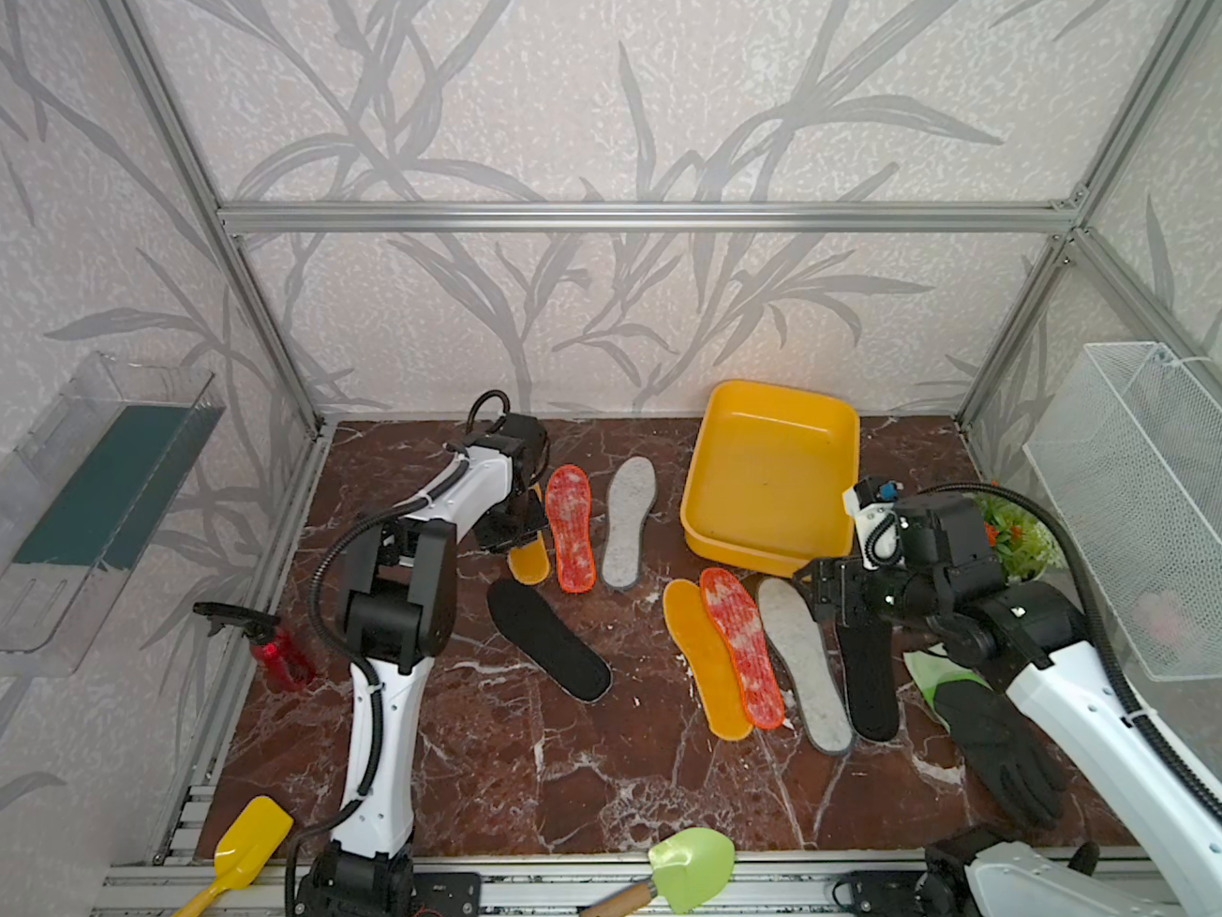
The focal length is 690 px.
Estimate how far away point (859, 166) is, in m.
0.929
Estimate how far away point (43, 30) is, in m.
0.694
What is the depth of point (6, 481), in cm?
65.4
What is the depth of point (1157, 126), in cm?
84.7
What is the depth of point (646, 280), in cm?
106.6
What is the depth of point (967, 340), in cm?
115.0
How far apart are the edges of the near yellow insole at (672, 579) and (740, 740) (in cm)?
23.9
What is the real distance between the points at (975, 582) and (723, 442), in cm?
64.0
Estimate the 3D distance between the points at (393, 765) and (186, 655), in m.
0.466
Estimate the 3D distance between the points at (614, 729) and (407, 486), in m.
0.528
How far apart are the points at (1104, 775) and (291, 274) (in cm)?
111.7
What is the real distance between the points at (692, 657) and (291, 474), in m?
0.768
